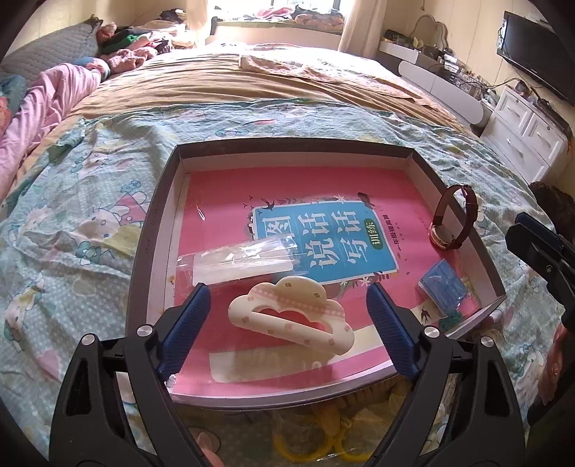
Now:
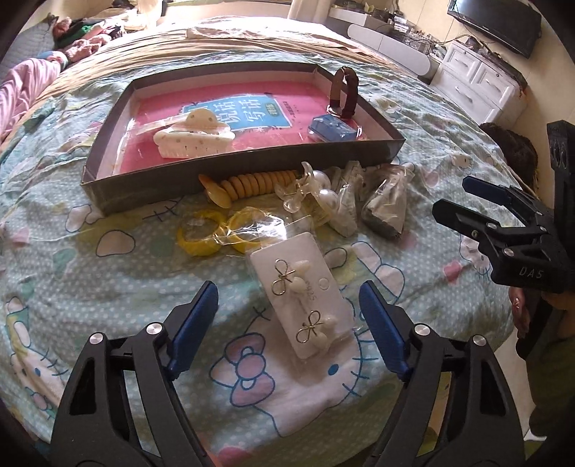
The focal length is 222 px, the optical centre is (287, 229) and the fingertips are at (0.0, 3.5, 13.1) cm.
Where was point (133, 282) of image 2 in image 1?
out of view
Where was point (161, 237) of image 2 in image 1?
[253, 440]
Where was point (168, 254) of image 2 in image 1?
[265, 458]
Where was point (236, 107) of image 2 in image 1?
[330, 229]
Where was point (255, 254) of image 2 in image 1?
out of view
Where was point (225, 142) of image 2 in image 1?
[343, 347]
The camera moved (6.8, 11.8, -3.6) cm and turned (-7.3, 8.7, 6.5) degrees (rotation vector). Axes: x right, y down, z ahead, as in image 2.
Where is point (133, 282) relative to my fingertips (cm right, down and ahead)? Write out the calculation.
Same point in image 1: out of view, so can't triangulate
Depth by eye: about 11.3 cm
Right of the camera: about -9.8 cm
Down from the camera: about 3.4 cm
From the fingertips = (right, down, depth) - fingertips = (-9.8, 3.4, 11.3) - (0.0, 3.5, 13.1) = (-9.8, -0.1, -1.8) cm
Between the fingers? no
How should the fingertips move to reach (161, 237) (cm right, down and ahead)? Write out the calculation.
Same point in image 1: (253, 440)
Lens distortion: too large to triangulate
Depth by eye: about 13.8 cm
Right of the camera: about -8.9 cm
Down from the camera: about 0.6 cm
From the fingertips = (right, down, depth) - fingertips = (-8.9, 0.6, 13.8) - (0.0, 3.5, 13.1) = (-8.9, -2.9, 0.7) cm
Between the fingers? no
